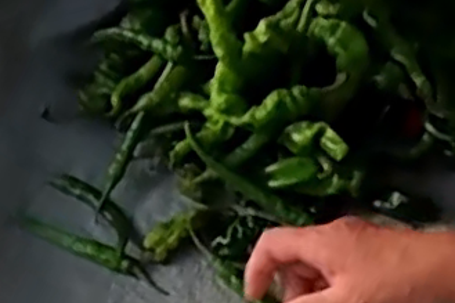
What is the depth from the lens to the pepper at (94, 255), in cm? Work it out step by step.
Edges: (21, 224), (161, 287)
True span across the line of sight ≈ 11.1 cm
Span in the image = sqrt((161 - 21)^2 + (287 - 224)^2) = 154 px
Focal length ≈ 790 px
Distance from the camera = focal length * true span / span in the image = 790 * 11.1 / 154 = 56.9 cm
